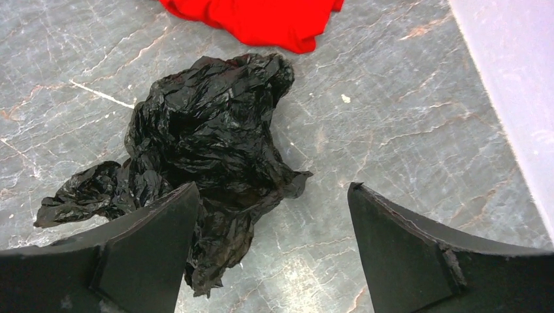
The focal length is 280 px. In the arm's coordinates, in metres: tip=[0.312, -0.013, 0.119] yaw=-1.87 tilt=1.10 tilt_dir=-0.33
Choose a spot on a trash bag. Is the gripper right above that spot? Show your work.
Trash bag: pixel (202, 137)
Spot straight below the gripper: (268, 197)
Offset right in the picture ≈ -0.048 m
Offset up in the picture ≈ 0.043 m
Picture right, in the arm's axes = (cos(yaw), sin(yaw)) = (cos(-1.87), sin(-1.87)) = (-0.295, -0.956)
Picture up, in the arm's axes = (-sin(yaw), cos(yaw)) = (0.956, -0.295)
Move = offset right × picture right + offset up × picture up = -0.048 × (-0.295, -0.956) + 0.043 × (0.956, -0.295) = (0.055, 0.033) m
Goal = tip + move = (0.312, -0.013) + (0.055, 0.033) = (0.367, 0.020) m
Length of the move = √(0.055² + 0.033²) = 0.064 m
Lined up (within 0.02 m)? 0.064 ≥ 0.02, so no
